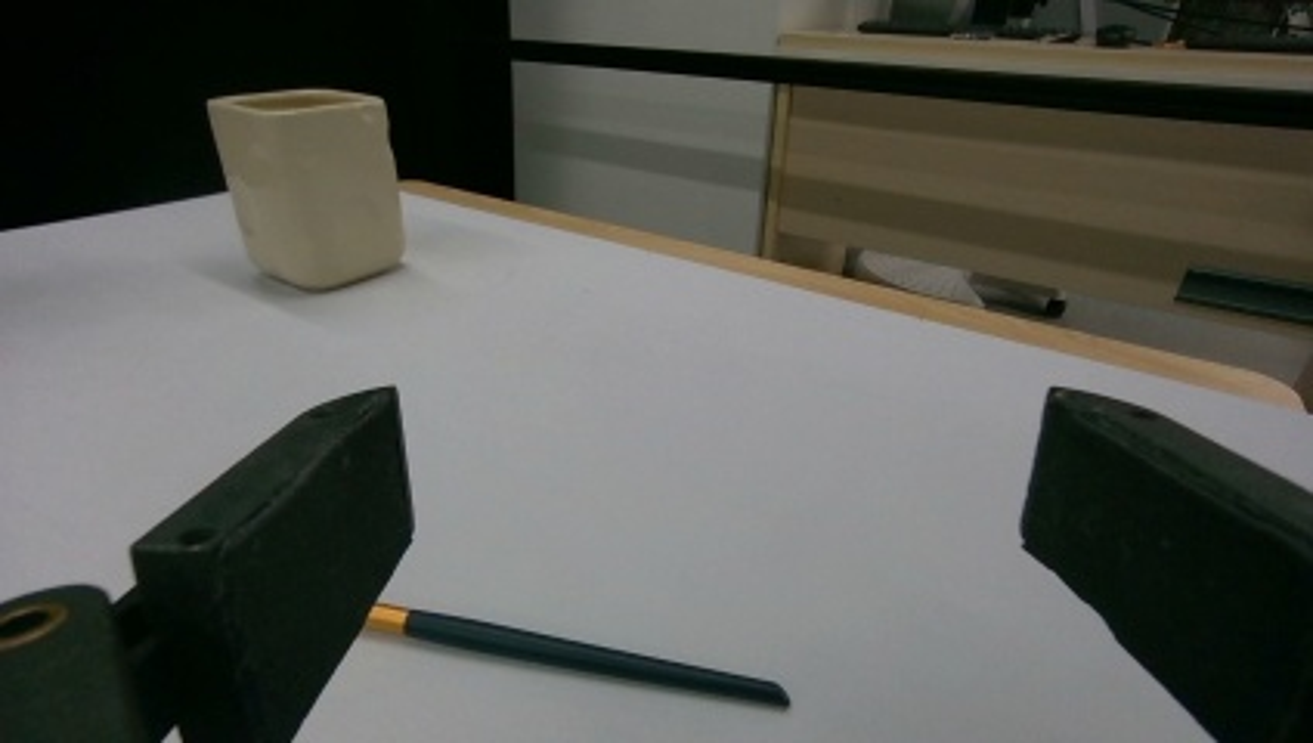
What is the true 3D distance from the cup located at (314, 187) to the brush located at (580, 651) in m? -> Looks like 0.323 m.
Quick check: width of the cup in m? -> Probably around 0.096 m.
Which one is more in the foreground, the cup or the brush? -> The brush sits closer.
